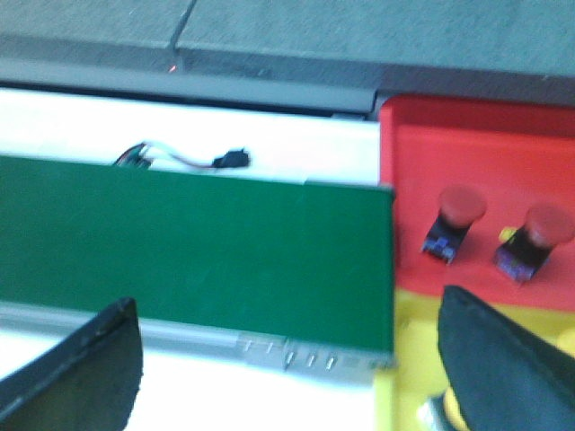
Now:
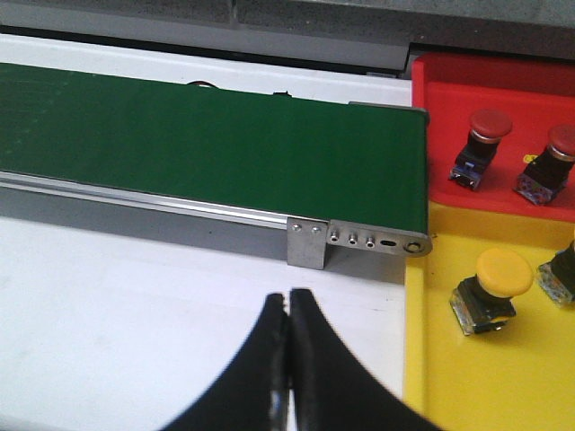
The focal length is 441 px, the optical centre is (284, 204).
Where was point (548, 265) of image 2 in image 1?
hidden
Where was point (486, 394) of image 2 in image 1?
out of view
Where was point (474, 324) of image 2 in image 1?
out of view
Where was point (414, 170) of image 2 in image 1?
[379, 267]
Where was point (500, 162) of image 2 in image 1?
[476, 224]
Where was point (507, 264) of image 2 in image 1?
hidden
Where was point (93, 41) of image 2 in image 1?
[31, 89]
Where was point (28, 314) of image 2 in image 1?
out of view
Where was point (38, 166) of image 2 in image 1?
out of view
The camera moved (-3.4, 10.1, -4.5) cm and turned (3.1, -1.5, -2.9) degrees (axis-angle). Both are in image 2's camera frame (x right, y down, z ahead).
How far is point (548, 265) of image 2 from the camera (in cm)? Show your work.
Same point in image 1: hidden, so can't triangulate
Depth by eye ≈ 37.7 cm
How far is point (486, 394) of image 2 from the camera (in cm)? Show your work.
Same point in image 1: out of view, so can't triangulate
Depth by eye ≈ 33.0 cm
